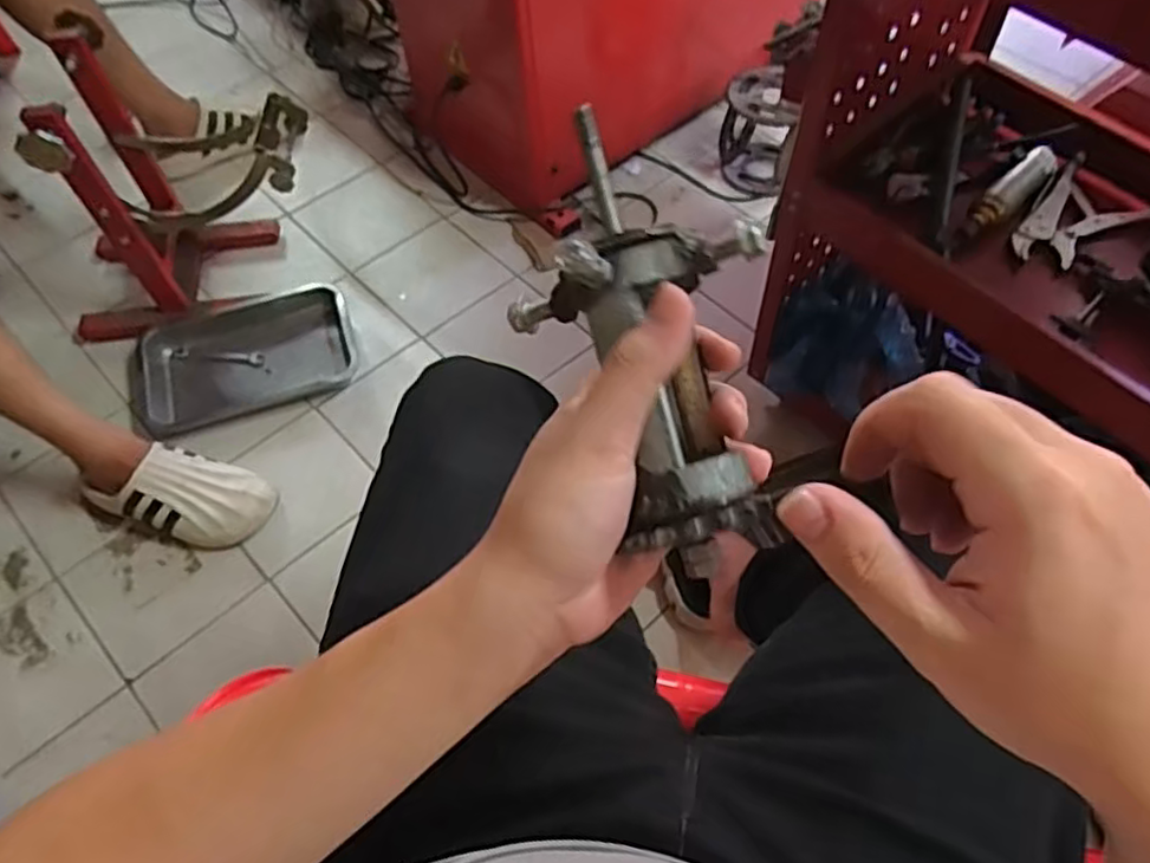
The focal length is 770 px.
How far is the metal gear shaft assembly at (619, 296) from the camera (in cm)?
27.2
